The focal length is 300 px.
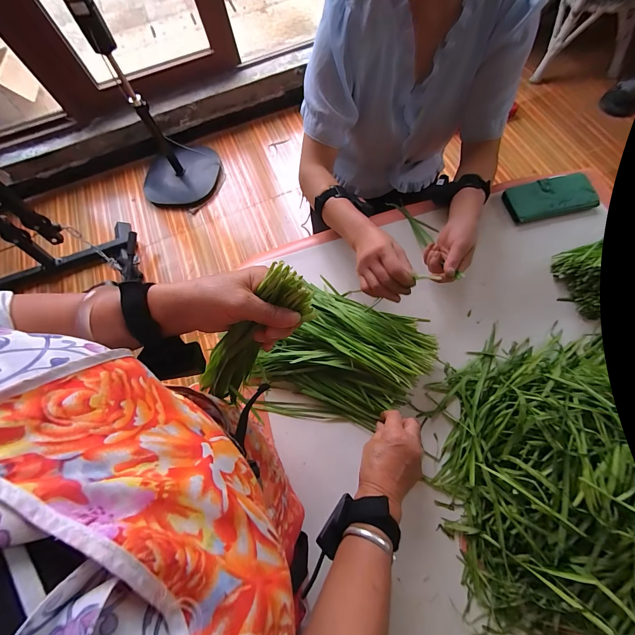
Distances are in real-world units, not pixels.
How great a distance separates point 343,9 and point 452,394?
2.180ft

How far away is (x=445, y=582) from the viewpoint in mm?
416

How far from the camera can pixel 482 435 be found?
0.451 metres

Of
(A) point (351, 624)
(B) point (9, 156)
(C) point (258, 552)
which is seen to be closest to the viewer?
(C) point (258, 552)

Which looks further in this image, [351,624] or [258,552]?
[351,624]

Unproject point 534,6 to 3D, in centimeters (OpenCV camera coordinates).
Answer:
(37.2, -53.2, 52.0)

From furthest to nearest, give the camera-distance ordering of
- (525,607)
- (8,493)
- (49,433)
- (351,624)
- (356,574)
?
(525,607) → (356,574) → (351,624) → (49,433) → (8,493)

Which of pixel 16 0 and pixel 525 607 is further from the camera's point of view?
pixel 16 0

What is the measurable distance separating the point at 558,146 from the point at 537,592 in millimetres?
2213

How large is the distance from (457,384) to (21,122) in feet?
7.541

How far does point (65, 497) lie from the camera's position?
0.139m

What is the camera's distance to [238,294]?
0.275 metres

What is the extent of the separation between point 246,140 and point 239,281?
167.5 centimetres

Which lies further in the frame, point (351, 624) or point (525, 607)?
point (525, 607)

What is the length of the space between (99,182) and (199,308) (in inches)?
77.24

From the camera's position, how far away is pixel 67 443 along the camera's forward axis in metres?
0.161

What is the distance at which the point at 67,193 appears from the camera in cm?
169.3

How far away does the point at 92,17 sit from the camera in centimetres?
100.6

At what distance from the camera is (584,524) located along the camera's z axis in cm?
36.2

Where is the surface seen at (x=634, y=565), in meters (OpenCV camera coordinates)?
(0.354, 0.277, 0.340)

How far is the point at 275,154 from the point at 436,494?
1766 mm

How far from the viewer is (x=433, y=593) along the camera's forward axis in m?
0.412

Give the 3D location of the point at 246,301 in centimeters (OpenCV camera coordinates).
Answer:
(-6.4, -1.4, 27.4)
